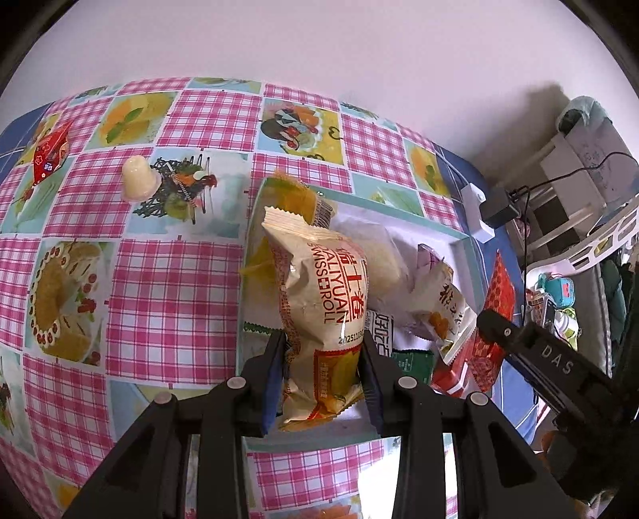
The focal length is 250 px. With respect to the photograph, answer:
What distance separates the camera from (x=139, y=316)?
157 millimetres

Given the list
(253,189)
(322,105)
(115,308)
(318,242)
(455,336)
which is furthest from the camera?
(322,105)

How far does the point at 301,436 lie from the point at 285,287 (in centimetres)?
14.5

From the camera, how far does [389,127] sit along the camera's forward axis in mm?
360

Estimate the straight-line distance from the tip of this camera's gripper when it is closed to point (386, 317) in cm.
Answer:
9.3

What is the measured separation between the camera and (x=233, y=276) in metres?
0.198

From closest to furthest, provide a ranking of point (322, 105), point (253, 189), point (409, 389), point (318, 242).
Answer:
point (409, 389)
point (318, 242)
point (253, 189)
point (322, 105)

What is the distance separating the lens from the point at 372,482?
0.556 feet

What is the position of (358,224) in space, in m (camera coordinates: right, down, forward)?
(0.043, -0.054, 0.259)

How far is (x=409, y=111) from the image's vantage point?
0.367 metres

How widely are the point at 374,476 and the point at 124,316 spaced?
0.874 feet

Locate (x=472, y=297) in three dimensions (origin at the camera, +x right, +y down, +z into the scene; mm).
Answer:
(207, 30, 282)

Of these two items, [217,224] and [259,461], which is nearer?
[259,461]

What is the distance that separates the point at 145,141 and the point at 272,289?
0.237 metres

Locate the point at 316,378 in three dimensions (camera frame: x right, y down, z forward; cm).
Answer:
(-0.1, 4.2, 9.3)

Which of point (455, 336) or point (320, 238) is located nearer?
point (320, 238)

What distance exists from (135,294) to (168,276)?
0.113 feet

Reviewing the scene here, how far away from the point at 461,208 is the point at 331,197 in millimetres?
286

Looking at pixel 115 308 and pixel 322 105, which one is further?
pixel 322 105

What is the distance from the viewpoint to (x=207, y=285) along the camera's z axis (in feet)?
0.616

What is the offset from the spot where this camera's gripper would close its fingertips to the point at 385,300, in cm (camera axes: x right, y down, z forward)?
(5.7, -1.3, 6.9)

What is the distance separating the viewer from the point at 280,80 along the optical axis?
296mm

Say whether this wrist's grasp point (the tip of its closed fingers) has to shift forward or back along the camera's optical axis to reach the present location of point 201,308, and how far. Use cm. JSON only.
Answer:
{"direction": "forward", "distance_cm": 4.9}

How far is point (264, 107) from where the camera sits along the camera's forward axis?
0.276 m

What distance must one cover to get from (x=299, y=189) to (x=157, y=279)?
0.461 ft

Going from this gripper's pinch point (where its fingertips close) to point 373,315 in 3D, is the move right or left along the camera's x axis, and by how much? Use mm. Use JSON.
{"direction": "right", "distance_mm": 46}

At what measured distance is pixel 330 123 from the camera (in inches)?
12.12
